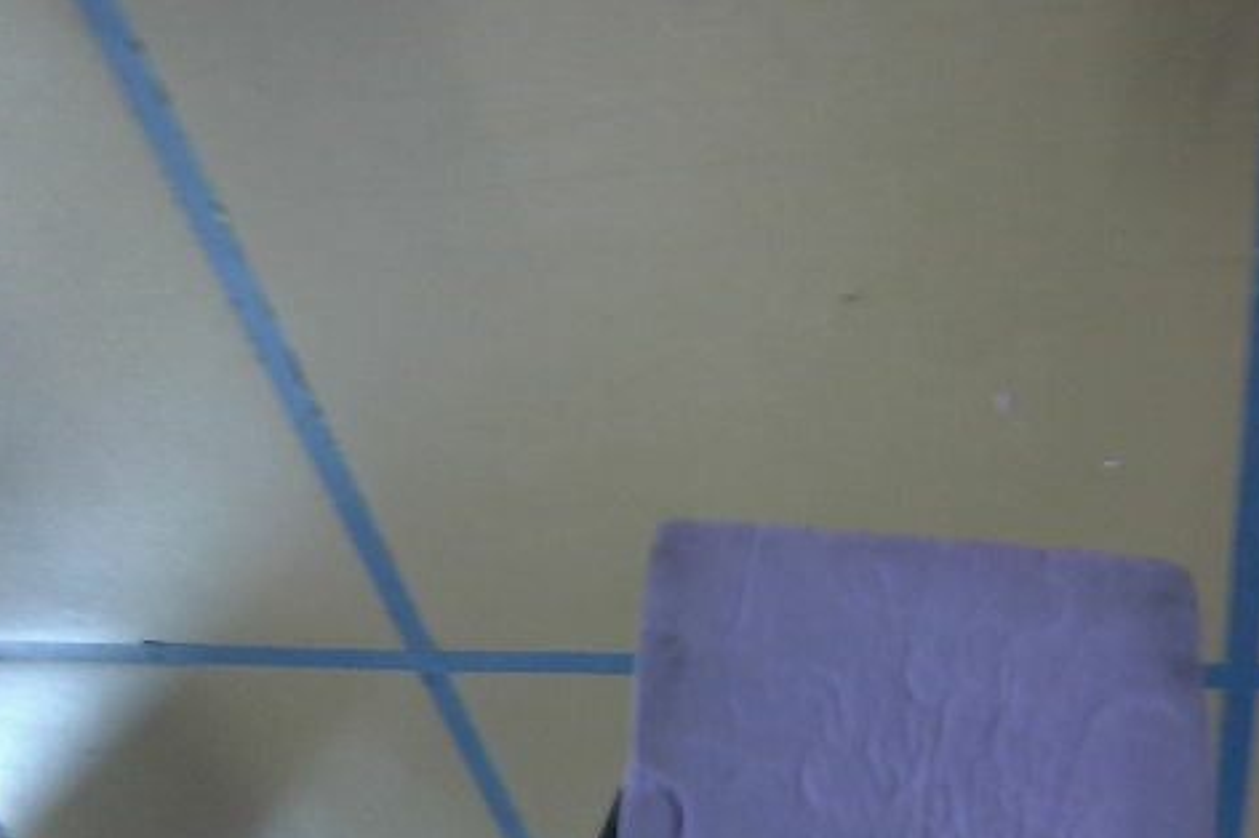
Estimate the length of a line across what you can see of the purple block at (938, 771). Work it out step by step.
Physical size ≈ 5.5 cm
Opposite edges: (628, 771), (1212, 771)
Size in the image = 1212 - 628 = 584 px
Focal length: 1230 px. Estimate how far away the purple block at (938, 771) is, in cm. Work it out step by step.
Depth = focal length * physical size / size in the image = 1230 * 5.5 / 584 = 11.6 cm
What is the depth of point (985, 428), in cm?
29.6
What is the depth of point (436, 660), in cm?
38.6
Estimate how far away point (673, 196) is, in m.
0.269
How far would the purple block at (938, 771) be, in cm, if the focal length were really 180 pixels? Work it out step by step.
Depth = focal length * physical size / size in the image = 180 * 5.5 / 584 = 1.7 cm
